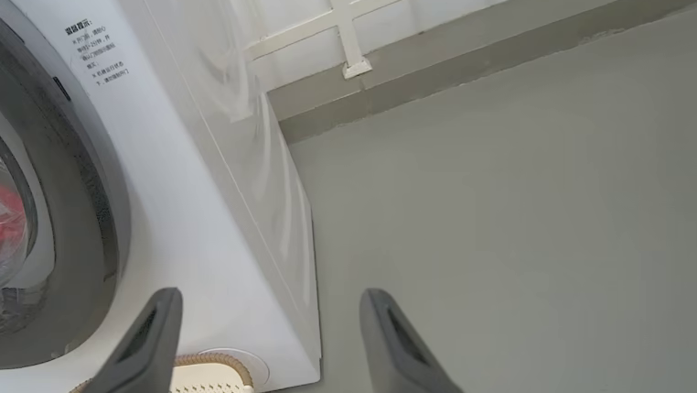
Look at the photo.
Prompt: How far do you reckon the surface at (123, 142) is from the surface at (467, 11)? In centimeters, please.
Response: 128.1 centimeters

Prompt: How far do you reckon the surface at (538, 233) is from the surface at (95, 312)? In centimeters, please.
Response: 63.3 centimeters

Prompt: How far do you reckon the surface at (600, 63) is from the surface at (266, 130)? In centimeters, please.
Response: 77.7 centimeters

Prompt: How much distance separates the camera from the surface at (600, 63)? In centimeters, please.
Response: 111.3 centimeters

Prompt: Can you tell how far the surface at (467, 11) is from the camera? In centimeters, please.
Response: 144.5 centimeters

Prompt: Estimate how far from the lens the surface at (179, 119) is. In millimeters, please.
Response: 367 millimeters

